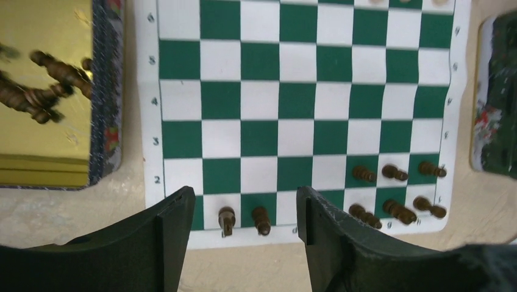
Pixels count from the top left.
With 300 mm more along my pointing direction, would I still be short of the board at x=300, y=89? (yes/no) no
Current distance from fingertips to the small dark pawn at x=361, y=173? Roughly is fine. 160 mm, roughly.
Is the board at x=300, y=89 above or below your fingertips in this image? The board at x=300, y=89 appears above the fingertips in the image.
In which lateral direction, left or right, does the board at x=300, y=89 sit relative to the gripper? That's right.
